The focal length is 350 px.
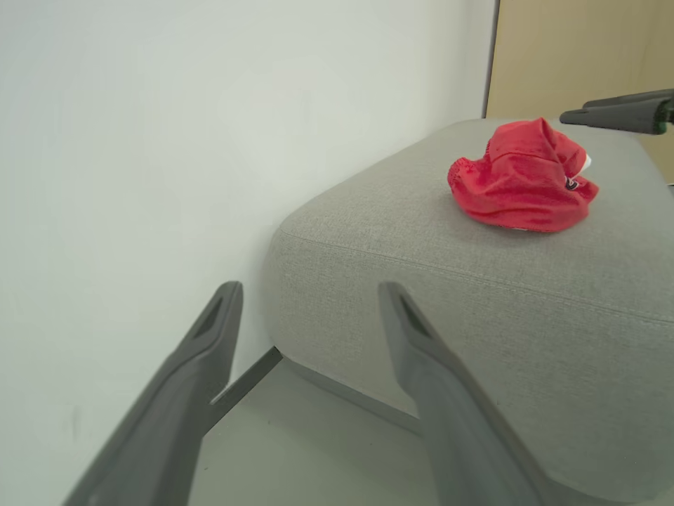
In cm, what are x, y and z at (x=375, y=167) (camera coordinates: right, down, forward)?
(8.1, -18.1, 73.3)

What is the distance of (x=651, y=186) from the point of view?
496 millimetres

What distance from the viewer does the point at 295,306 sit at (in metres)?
0.51

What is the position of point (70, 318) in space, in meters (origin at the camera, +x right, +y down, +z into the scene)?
(-0.291, 0.073, 0.358)

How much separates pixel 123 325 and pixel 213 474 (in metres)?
0.28

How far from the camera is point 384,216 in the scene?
0.47 m

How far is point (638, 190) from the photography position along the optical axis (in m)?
0.48

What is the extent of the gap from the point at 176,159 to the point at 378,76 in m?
0.52

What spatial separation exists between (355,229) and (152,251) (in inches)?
10.29

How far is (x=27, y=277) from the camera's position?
0.31 metres

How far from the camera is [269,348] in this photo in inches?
26.95

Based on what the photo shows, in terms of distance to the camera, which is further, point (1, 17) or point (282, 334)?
point (282, 334)

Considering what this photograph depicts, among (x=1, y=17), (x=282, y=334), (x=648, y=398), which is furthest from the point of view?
(x=282, y=334)

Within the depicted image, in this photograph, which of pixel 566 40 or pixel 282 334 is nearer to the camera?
pixel 282 334

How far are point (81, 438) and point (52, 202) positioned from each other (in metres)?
0.29

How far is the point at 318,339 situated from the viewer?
0.51 m

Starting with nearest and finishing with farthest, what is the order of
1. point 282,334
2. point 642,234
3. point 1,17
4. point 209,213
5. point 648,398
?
point 1,17 → point 648,398 → point 642,234 → point 209,213 → point 282,334

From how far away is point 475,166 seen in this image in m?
0.42

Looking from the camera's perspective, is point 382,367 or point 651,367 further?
point 382,367

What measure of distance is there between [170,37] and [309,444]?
60.6 centimetres

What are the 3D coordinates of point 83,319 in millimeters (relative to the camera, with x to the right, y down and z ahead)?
(-285, 75, 369)

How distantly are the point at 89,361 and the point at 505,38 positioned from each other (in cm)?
166.3

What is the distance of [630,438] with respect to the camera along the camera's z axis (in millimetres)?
325
